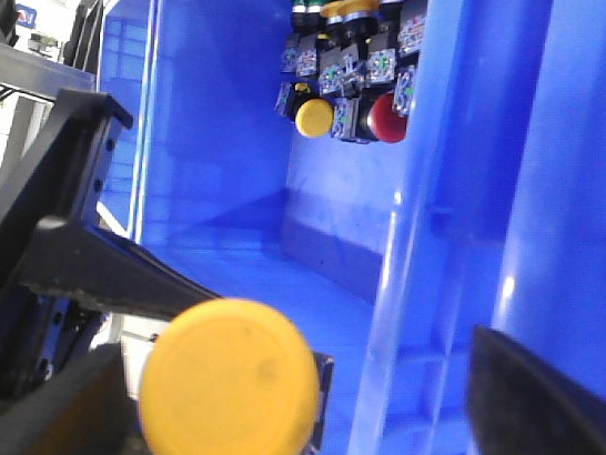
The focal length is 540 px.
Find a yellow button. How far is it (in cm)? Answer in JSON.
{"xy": [229, 390], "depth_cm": 9.7}
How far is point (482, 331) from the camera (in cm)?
11.3
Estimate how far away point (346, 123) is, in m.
0.446
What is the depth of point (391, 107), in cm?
39.4
